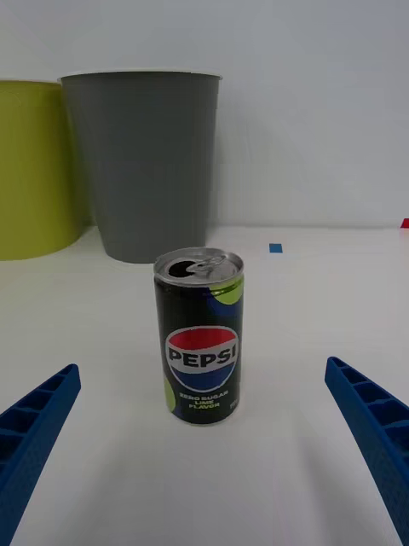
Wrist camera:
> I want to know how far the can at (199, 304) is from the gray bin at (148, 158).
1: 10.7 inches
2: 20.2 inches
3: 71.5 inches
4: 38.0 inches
1
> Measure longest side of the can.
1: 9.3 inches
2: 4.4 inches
2
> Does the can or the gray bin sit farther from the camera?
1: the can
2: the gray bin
2
